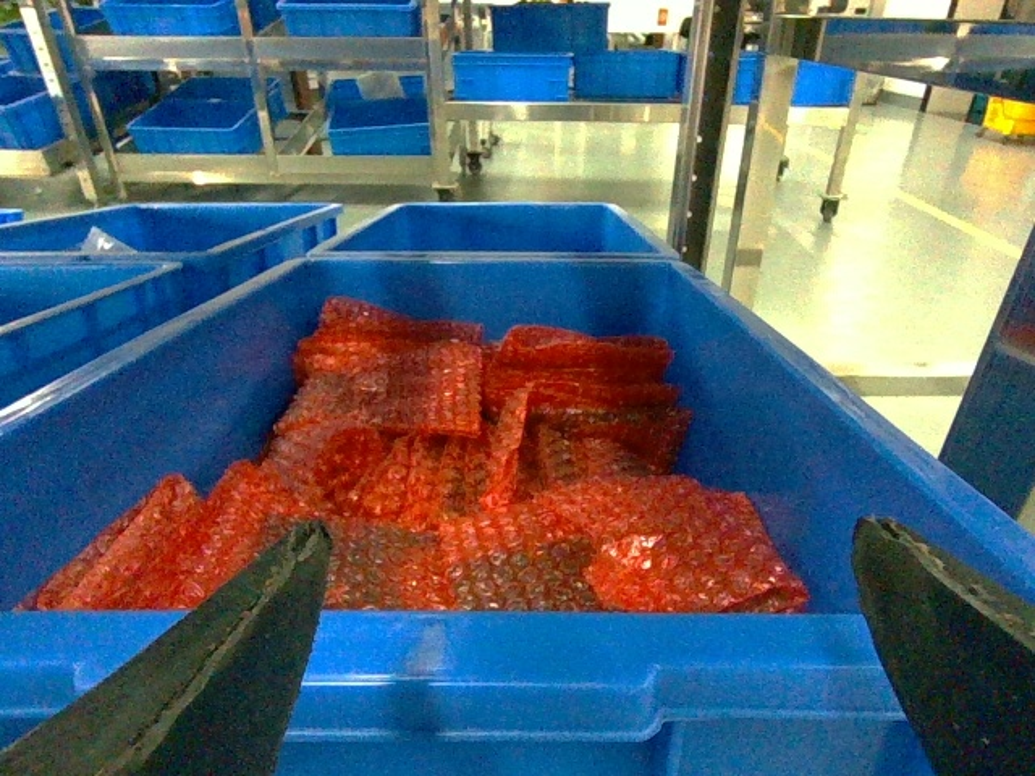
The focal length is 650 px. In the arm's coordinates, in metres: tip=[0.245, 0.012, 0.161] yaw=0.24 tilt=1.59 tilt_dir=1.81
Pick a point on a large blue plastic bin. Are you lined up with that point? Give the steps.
Large blue plastic bin: pixel (487, 681)
Where the gripper would land if it went straight down: below the image
Offset right in the image ≈ -0.017 m
Offset up in the image ≈ 0.018 m
Image right, in the arm's axes = (cos(yaw), sin(yaw)) = (cos(0.24), sin(0.24)) = (0.971, 0.238)
Image up, in the arm's axes = (-sin(yaw), cos(yaw)) = (-0.238, 0.971)
Move = offset right · image right + offset up · image up = -0.017 · (0.971, 0.238) + 0.018 · (-0.238, 0.971) = (-0.021, 0.013) m
Target = tip + move = (0.245, 0.012) + (-0.021, 0.013) = (0.224, 0.025) m
Distance to move = √((-0.021)² + 0.013²) = 0.025 m
Lined up (within 0.02 m)? 0.025 ≥ 0.02, so no
